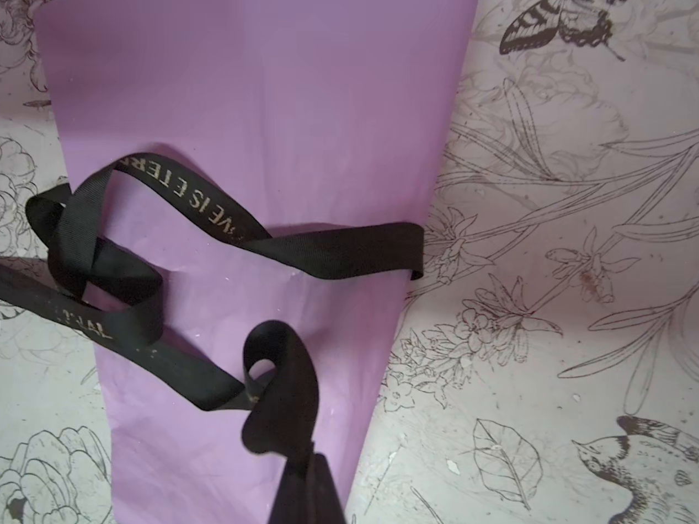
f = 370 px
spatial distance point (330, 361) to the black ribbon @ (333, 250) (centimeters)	5.5
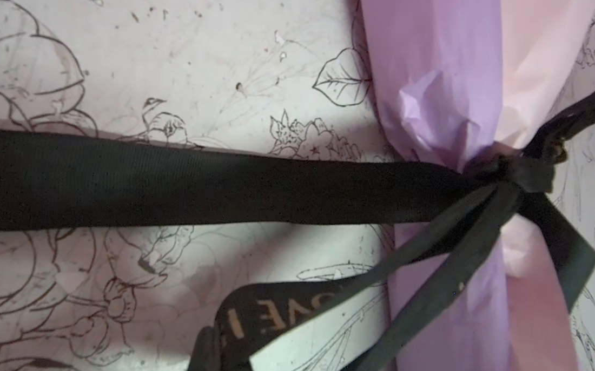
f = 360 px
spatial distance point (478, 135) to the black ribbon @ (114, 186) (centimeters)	13.2
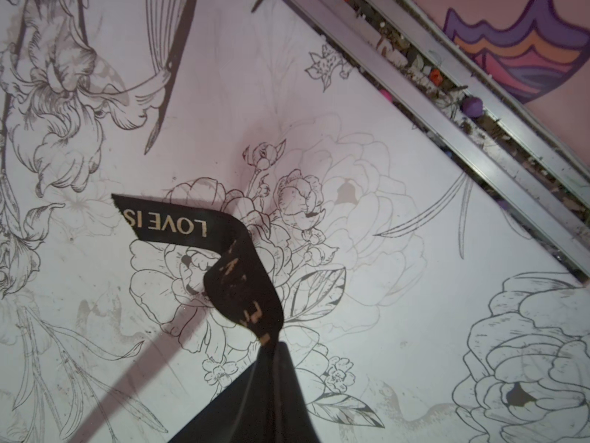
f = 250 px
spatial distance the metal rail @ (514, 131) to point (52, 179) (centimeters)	28.5
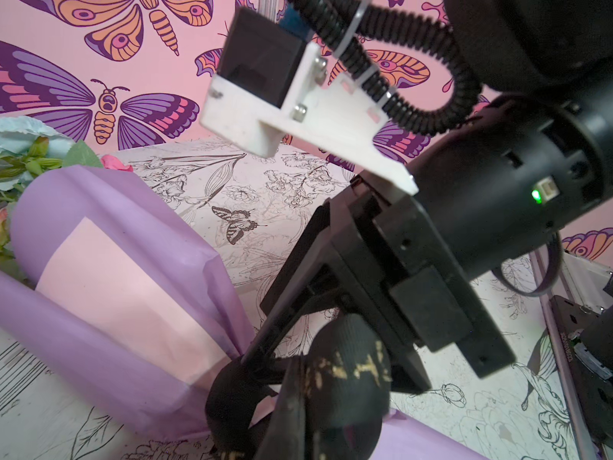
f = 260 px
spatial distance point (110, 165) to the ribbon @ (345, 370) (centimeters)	36.9
